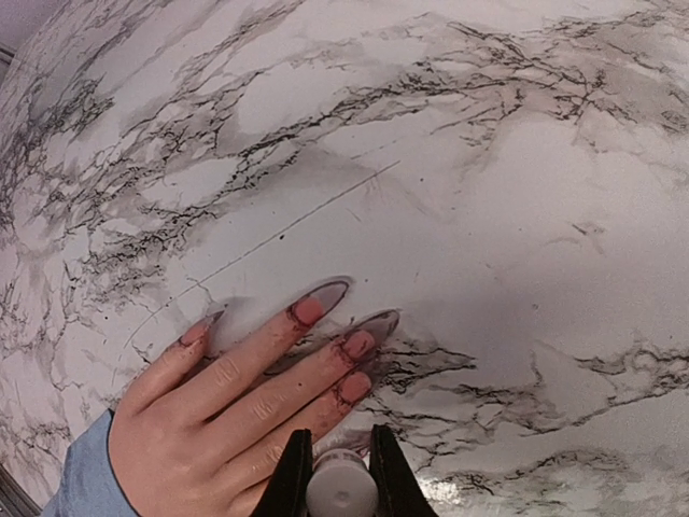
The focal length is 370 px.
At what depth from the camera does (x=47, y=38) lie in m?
0.397

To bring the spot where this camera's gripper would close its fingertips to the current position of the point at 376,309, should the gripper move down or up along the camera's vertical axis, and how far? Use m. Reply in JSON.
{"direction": "up", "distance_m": 0.030}

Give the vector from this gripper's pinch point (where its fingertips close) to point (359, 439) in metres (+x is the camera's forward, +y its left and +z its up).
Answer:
(0.043, -0.008, -0.022)

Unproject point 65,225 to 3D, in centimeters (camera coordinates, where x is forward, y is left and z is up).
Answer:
(24.7, 22.0, 2.4)

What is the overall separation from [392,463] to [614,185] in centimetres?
13.0

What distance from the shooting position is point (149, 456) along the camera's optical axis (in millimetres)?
135

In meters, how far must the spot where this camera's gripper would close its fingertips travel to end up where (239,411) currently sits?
0.057

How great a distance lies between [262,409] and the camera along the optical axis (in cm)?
13.2

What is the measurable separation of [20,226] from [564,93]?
46.0cm

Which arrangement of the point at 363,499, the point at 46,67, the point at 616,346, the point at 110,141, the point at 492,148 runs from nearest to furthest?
1. the point at 363,499
2. the point at 616,346
3. the point at 492,148
4. the point at 110,141
5. the point at 46,67

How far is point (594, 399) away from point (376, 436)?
9.1 centimetres

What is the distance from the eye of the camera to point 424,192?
146mm

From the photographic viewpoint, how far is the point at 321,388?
5.33 inches

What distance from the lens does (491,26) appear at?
0.145 meters

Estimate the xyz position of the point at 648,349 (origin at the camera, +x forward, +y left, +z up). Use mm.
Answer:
(102, -118, -36)

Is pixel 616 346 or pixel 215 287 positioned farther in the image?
pixel 215 287

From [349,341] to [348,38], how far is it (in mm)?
151

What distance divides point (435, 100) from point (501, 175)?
0.147 ft

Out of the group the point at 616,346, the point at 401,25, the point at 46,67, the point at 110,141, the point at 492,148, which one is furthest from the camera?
the point at 46,67

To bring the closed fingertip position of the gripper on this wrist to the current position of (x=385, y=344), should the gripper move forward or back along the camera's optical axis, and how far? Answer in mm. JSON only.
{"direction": "forward", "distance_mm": 48}

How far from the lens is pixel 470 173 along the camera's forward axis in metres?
0.140

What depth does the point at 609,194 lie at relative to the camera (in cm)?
11.7

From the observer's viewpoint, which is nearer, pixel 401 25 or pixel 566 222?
pixel 566 222

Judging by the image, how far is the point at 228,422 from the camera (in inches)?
5.23

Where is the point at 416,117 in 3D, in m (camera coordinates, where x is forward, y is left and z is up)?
(0.152, -0.035, 0.060)

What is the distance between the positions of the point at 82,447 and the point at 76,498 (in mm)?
34

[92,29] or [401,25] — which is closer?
[401,25]
